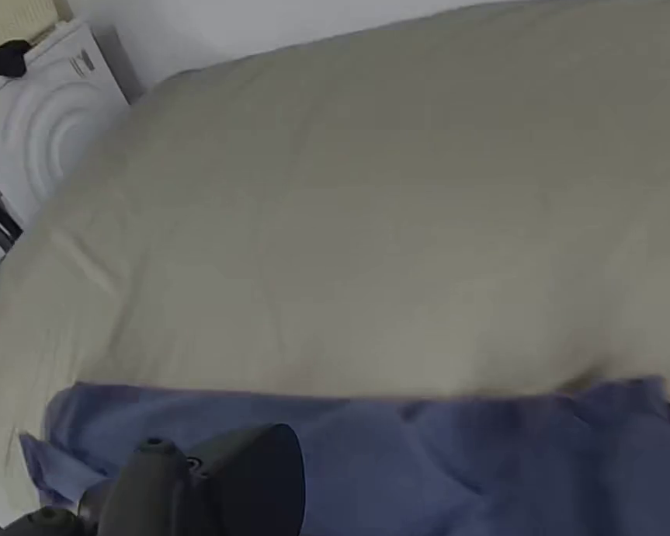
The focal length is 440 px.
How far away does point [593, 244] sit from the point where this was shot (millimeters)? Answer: Roughly 323 millimeters
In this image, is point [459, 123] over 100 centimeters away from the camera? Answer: No
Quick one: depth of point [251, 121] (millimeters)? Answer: Roughly 766 millimeters
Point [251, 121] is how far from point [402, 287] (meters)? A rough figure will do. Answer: Roughly 0.52 meters
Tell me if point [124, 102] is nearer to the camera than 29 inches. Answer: No
